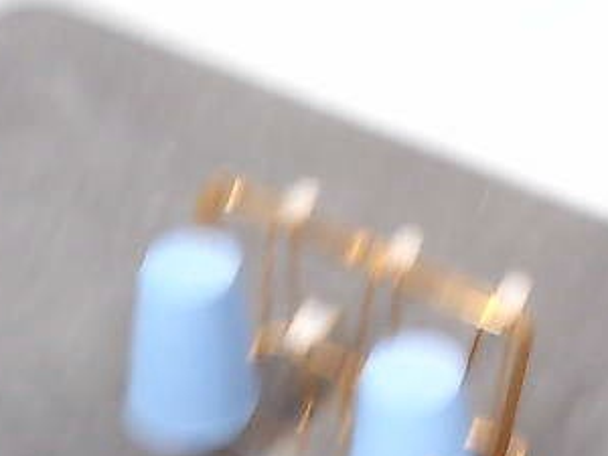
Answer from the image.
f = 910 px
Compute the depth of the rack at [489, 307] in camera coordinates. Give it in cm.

50.1

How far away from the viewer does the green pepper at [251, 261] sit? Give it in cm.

no green pepper in this image

